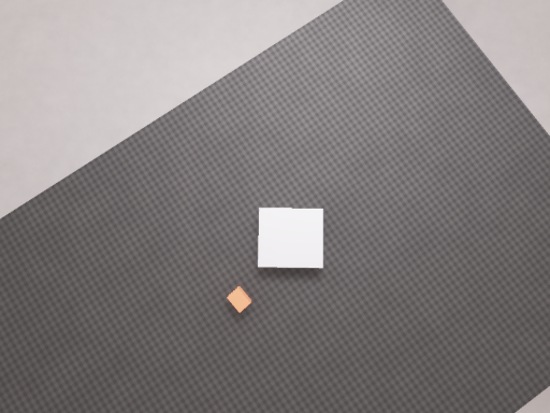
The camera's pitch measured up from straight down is 5°.
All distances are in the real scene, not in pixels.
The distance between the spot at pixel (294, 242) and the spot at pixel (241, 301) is 15.6 centimetres.
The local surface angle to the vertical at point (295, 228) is 90°.
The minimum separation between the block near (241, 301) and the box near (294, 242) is 5.7 centimetres.
